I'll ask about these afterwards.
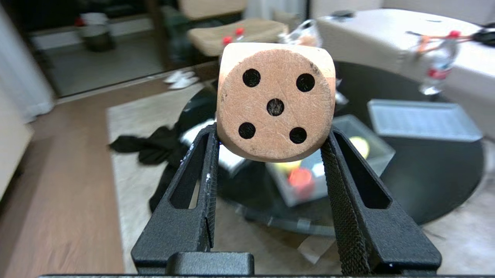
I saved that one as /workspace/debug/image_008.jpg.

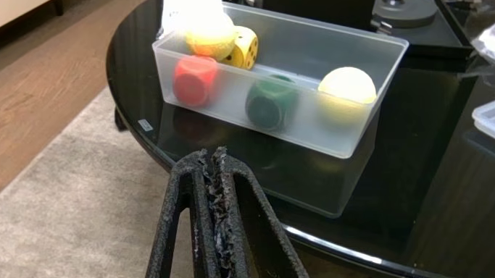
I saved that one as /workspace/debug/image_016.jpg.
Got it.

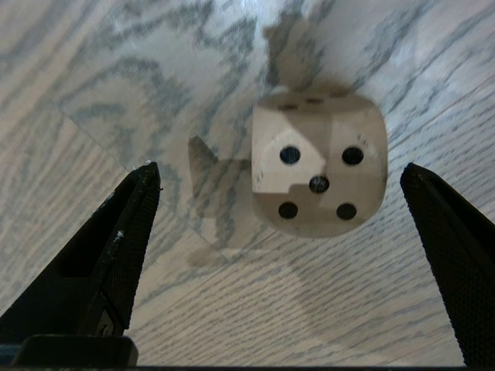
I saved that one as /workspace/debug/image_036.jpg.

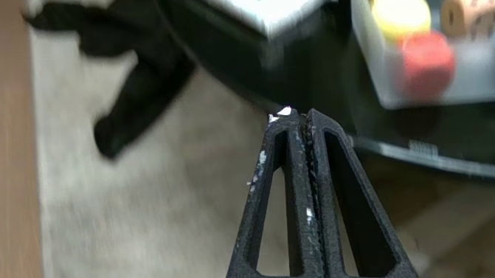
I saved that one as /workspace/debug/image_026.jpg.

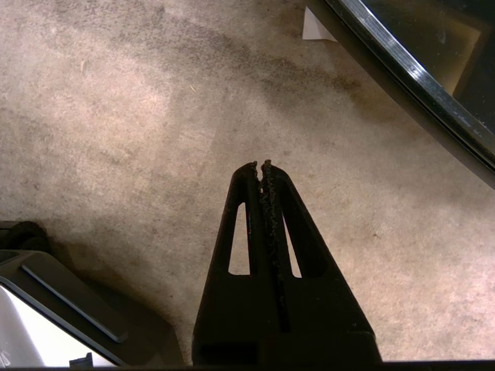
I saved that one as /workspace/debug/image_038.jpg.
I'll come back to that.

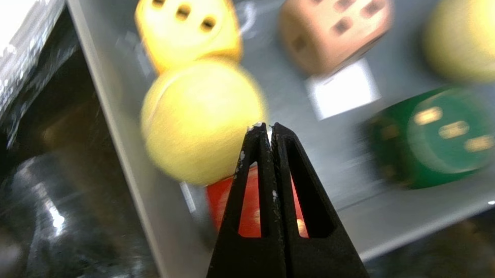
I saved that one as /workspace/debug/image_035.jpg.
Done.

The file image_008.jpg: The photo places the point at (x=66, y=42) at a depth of 2.8 meters.
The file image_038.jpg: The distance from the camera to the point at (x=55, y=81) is 0.5 meters.
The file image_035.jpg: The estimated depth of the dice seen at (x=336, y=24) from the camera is 0.2 meters.
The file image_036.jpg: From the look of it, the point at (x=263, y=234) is 0.2 meters from the camera.
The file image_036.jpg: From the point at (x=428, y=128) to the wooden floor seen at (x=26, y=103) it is 0.2 meters.
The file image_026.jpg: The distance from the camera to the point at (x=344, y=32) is 0.6 meters.
